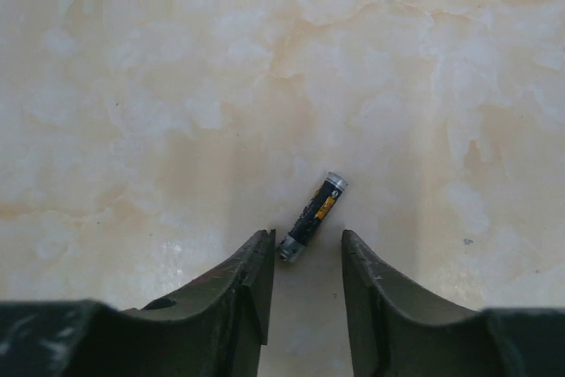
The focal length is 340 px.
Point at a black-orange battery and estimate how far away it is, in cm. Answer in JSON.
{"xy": [315, 212], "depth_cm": 14.9}
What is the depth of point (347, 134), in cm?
15.7
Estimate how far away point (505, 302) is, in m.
0.148
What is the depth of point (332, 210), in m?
0.154
